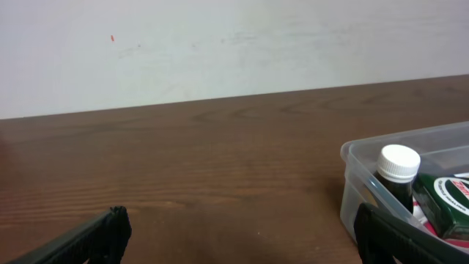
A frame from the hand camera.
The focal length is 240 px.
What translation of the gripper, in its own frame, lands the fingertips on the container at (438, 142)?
Right: 0.234 meters, down: 0.059 meters and forward: 0.169 meters
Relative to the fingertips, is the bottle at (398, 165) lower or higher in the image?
Higher
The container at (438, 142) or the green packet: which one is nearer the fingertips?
green packet
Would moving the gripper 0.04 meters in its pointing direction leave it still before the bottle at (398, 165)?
Yes
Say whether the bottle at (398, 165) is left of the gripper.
No
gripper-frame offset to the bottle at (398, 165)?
Right: 0.138 meters, down: 0.041 meters and forward: 0.097 meters
